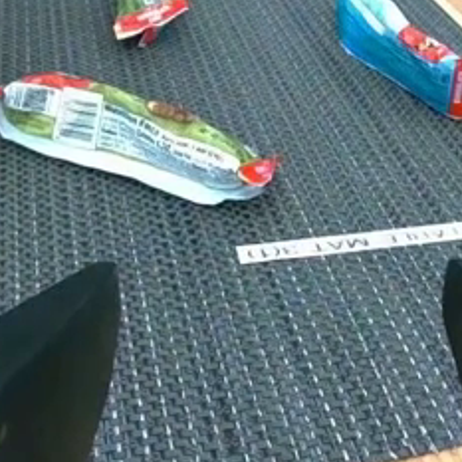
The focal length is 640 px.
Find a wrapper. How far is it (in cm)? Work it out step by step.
Pixel: (68, 115)
Endpoints: (118, 174), (142, 100)
Apparent size = sqrt((142 - 118)^2 + (174 - 100)^2) = 78 px
Real size ≈ 3.4 cm
Distance = focal length * real size / apparent size = 640 * 3.4 / 78 = 27.9 cm
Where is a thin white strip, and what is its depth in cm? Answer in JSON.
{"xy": [437, 232], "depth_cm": 27.6}
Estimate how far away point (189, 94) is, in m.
0.335
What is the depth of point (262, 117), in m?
0.326
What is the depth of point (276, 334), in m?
0.229
